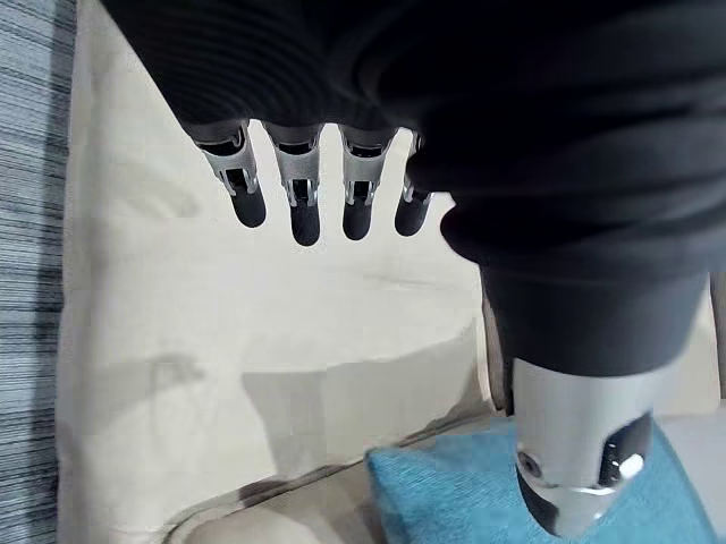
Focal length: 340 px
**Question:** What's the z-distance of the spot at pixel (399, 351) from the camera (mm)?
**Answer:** 405

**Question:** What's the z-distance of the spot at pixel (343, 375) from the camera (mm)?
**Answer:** 339

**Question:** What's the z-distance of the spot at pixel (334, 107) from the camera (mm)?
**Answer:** 77

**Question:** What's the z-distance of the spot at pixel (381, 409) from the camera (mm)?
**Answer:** 369

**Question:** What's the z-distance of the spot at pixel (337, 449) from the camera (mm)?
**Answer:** 318

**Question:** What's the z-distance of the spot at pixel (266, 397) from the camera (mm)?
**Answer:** 278

